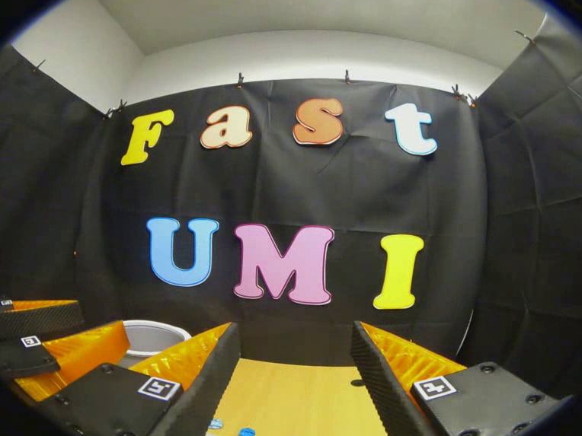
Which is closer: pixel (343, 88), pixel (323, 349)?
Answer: Pixel (323, 349) is closer.
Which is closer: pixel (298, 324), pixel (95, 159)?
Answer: Pixel (298, 324) is closer.
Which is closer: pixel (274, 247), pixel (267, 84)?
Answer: Pixel (274, 247) is closer.
